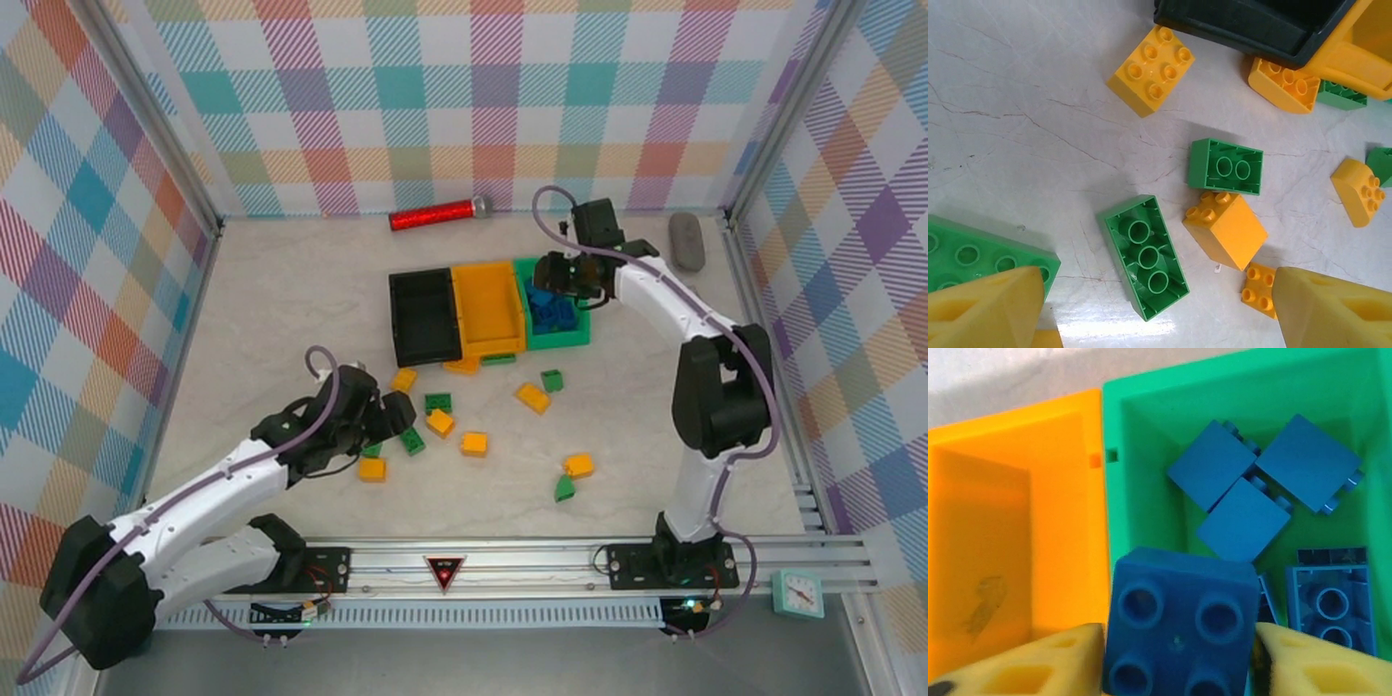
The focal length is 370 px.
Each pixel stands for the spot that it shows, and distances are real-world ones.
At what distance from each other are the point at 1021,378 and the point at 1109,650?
0.27 metres

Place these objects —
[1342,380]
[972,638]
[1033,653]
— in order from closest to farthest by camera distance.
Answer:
[1033,653] → [1342,380] → [972,638]

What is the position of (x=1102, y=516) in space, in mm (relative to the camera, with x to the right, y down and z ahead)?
(-25, -3, 162)

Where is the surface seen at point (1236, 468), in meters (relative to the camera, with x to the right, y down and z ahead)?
(0.039, -0.027, 0.182)

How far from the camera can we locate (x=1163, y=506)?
0.19 m

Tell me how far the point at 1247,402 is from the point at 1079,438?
9.7 cm

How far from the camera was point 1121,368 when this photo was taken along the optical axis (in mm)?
251

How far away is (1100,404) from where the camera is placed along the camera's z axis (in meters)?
0.17

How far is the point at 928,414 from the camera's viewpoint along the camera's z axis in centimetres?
32.7

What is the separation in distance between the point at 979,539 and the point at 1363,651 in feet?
0.72

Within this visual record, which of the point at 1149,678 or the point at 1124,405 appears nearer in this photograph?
the point at 1149,678

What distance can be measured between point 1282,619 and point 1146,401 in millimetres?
129

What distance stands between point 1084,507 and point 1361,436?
174 mm

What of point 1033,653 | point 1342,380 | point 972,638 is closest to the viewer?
point 1033,653

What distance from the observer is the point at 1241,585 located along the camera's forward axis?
0.248ft

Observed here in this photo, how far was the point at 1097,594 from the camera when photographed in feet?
0.53

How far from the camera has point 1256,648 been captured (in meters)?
0.09

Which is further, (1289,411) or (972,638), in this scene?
(972,638)

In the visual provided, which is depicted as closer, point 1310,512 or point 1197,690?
point 1197,690

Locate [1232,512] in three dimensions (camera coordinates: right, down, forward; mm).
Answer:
(36, -5, 183)

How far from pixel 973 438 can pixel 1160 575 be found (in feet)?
0.56

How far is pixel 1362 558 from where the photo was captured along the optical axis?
168 mm
